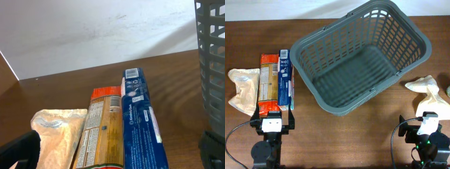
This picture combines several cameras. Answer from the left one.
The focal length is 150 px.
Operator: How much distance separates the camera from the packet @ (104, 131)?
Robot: 29.3 cm
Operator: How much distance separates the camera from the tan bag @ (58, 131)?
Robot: 31.5 cm
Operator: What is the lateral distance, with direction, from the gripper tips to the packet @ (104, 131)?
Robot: left 4.1 cm
